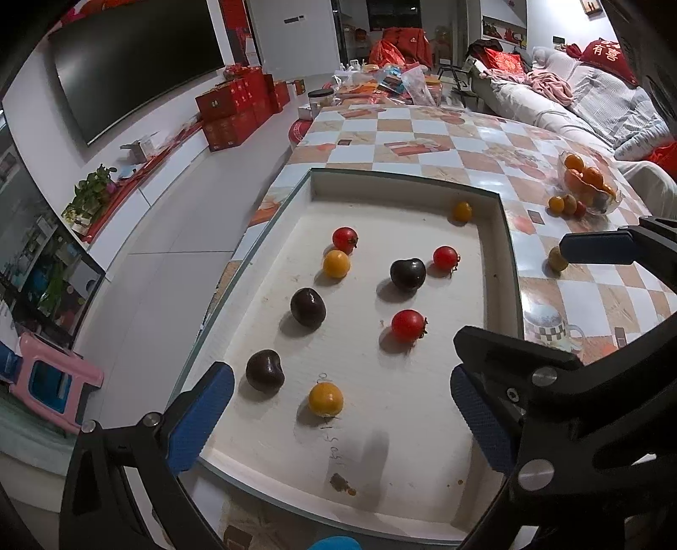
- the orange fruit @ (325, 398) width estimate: 0.8 in
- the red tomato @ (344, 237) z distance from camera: 8.7 in
